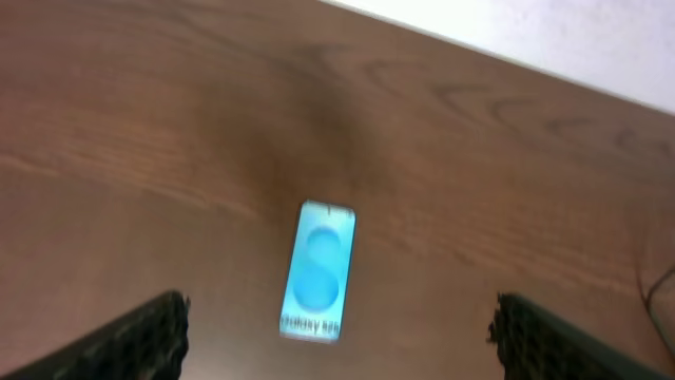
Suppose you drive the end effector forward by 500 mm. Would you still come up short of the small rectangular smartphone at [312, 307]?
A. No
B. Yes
A.

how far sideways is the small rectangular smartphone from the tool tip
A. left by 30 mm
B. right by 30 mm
A.

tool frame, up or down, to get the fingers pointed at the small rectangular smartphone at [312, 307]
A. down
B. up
A.

